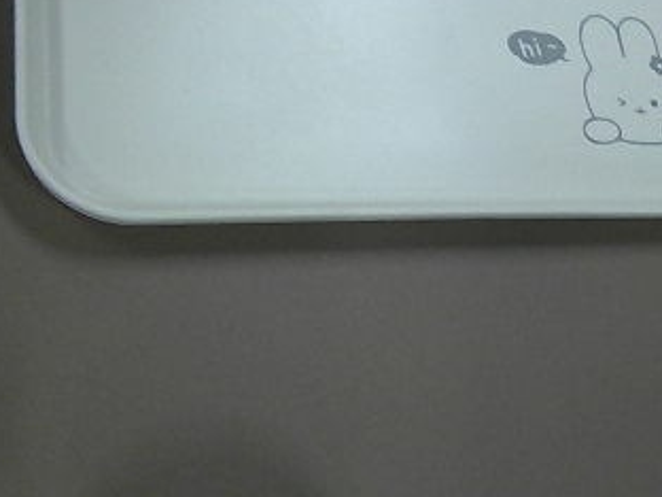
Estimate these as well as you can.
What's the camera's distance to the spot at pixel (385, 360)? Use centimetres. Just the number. 33.7
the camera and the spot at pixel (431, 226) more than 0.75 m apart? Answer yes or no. no
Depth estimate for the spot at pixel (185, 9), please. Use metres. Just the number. 0.352
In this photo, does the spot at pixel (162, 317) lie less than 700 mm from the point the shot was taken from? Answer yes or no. yes
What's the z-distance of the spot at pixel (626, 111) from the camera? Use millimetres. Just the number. 410
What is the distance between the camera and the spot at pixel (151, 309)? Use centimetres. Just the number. 31.6
